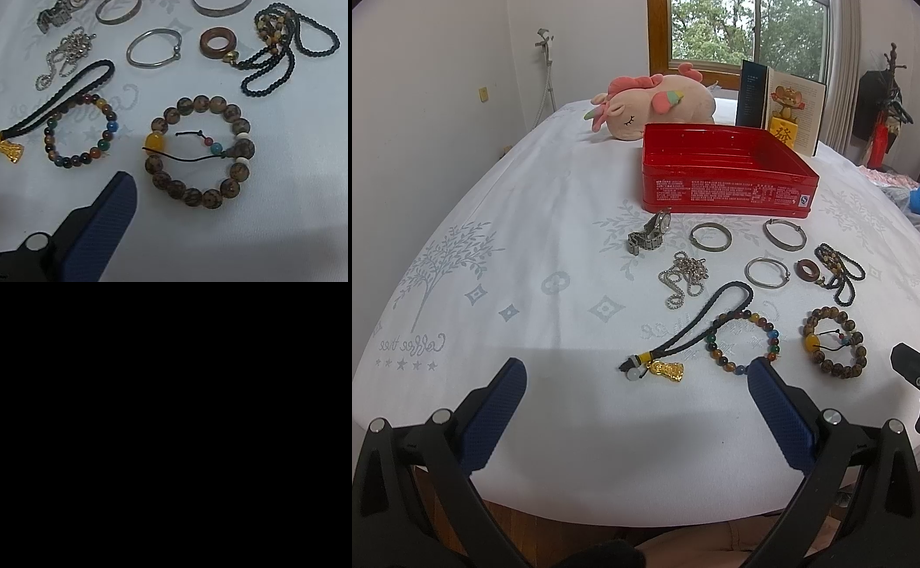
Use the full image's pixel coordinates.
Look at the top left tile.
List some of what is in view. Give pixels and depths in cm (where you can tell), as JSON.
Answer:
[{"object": "steel watch", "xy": [63, 9], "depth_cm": 31.6}, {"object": "silver chain", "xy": [66, 51]}, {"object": "wooden ring", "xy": [218, 42]}, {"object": "gold charm", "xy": [10, 150], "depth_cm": 24.5}, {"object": "multicoloured bead bracelet", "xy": [81, 134]}, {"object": "brown bead bracelet", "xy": [197, 150]}]

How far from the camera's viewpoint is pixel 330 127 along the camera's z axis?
0.190 meters

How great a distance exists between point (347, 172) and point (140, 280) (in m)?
0.139

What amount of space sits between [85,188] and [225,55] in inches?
5.61

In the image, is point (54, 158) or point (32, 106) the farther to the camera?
point (32, 106)

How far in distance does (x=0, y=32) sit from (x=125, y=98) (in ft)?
0.758

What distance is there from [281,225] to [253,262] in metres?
0.027

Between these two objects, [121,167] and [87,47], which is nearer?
[121,167]

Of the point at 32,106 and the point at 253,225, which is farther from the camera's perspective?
the point at 32,106

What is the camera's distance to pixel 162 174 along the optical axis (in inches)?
7.79

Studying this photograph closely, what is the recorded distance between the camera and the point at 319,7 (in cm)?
24.4

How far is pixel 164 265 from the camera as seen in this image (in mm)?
178

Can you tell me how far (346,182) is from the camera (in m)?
0.171

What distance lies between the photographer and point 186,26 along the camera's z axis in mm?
267

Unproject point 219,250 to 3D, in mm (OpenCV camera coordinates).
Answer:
(22, 62, 174)

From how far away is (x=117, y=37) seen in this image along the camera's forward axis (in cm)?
28.2

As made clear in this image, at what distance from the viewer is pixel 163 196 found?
7.82 inches

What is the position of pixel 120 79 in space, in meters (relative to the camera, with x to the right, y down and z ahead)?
(-0.044, -0.047, 0.255)
